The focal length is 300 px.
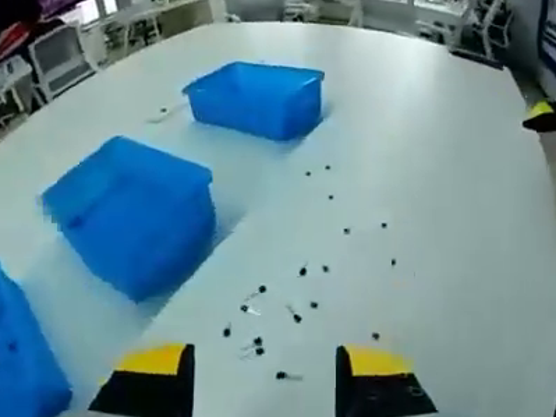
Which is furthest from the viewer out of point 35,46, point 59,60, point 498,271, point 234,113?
point 59,60

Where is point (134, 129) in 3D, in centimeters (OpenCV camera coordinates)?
(-22.6, -12.8, 41.5)

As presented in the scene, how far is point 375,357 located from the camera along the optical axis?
9.5 centimetres

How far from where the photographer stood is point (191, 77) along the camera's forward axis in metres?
0.550

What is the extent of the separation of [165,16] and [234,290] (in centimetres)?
489.1

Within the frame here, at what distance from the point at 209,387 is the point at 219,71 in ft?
1.349

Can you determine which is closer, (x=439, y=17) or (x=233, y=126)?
(x=233, y=126)

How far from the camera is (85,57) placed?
5.703ft

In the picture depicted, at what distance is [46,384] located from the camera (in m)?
0.128

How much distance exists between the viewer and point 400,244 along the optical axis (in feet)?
0.753

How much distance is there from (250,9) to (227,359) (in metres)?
2.208

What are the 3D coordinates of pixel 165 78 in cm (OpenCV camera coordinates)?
(-24.3, -28.8, 56.6)

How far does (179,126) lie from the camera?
1.306 feet

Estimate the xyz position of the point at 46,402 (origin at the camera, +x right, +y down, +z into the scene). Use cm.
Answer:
(-16.3, 13.9, 12.5)

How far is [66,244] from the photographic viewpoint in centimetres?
25.7

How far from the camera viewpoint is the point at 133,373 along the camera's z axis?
0.078m

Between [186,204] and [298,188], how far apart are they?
4.51 inches

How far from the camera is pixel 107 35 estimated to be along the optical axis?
3.608 metres

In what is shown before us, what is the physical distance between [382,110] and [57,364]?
47.8 centimetres

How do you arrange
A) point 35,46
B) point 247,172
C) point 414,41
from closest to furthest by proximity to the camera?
point 247,172
point 414,41
point 35,46

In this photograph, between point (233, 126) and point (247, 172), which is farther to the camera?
point (233, 126)

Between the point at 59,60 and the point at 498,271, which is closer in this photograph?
the point at 498,271

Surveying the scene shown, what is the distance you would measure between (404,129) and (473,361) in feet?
0.949
